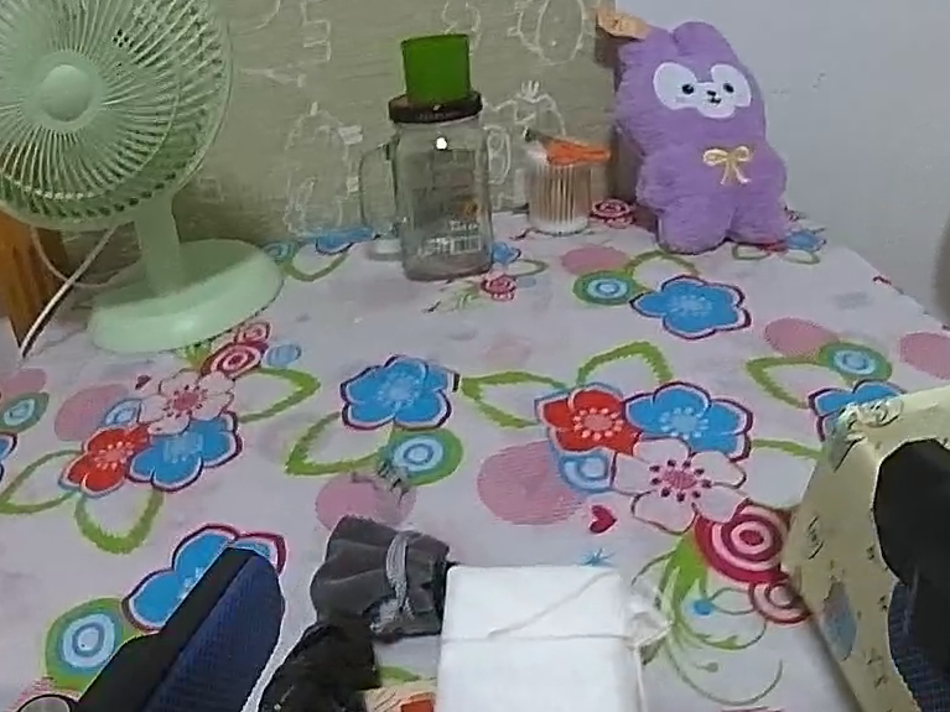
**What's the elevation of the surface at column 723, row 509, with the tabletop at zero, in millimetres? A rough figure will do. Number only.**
0

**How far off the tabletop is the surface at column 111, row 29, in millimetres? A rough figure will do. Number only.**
240

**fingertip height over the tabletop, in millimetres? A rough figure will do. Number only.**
164

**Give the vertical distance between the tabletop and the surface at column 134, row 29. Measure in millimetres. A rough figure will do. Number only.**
236

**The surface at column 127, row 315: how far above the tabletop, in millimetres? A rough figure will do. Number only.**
19

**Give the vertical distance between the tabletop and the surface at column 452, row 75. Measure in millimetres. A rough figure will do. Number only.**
158

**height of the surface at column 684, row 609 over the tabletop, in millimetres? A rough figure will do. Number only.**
0

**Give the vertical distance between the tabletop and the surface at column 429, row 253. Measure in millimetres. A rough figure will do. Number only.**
24

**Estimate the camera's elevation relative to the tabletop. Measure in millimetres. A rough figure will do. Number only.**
261

